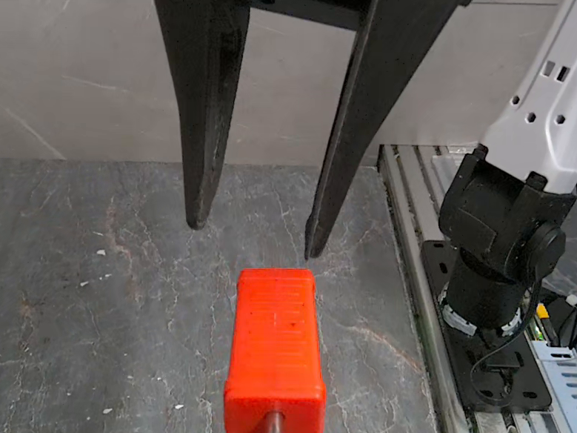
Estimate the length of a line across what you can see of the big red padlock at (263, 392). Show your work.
Actual span ~ 2.0 cm
Edges: (224, 392), (326, 392)
Span in pixels = 326 - 224 = 102 px
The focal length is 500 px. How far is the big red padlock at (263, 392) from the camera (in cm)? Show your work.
Depth = focal length * actual span / span in pixels = 500 * 2.0 / 102 = 9.8 cm
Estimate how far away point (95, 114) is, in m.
0.705
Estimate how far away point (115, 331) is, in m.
0.457
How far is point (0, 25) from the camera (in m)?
0.635
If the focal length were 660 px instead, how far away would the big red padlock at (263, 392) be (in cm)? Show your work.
Depth = focal length * actual span / span in pixels = 660 * 2.0 / 102 = 12.9 cm
